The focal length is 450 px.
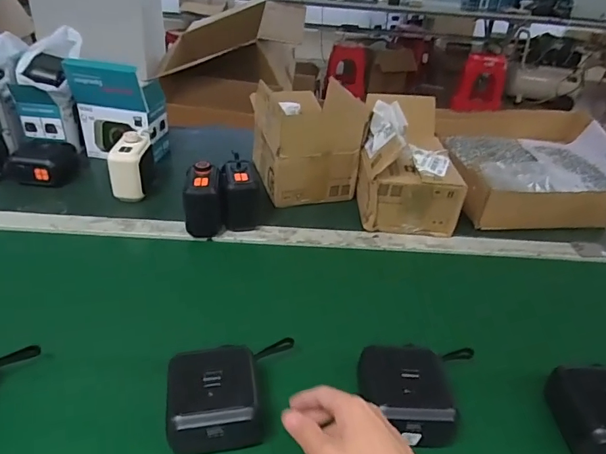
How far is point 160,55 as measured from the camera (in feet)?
7.739

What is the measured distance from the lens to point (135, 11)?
7.086 feet

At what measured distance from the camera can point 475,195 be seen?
2.551 feet

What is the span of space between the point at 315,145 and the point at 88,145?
1.519 ft

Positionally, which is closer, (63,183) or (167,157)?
(63,183)

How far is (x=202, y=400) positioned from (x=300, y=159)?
1.473ft

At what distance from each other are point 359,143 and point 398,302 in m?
0.280

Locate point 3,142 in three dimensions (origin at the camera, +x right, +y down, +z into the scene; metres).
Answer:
(-0.559, -0.158, 0.845)

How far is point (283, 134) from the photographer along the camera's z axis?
761mm

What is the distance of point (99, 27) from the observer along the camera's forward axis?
219.4cm

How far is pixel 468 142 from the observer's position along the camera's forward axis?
106.6 cm

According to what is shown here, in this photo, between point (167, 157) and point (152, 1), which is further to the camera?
point (152, 1)

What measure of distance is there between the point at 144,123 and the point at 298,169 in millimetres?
309

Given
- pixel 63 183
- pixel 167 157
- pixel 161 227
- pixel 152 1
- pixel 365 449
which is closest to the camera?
pixel 365 449

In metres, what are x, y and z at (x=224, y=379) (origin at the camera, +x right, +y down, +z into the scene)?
(-0.078, 0.151, 0.449)

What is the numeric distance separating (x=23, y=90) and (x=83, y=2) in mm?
1660

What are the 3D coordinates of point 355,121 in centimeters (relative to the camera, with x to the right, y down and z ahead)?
(9.1, -18.4, 79.1)

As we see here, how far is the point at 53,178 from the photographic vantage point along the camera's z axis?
2.621 feet

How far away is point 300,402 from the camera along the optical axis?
410mm

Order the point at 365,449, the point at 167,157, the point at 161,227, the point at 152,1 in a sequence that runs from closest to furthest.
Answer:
the point at 365,449 < the point at 161,227 < the point at 167,157 < the point at 152,1

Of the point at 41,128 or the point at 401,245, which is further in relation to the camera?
the point at 41,128

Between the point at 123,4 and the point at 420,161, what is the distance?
1.973 m

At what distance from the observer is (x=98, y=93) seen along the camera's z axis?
0.825 metres
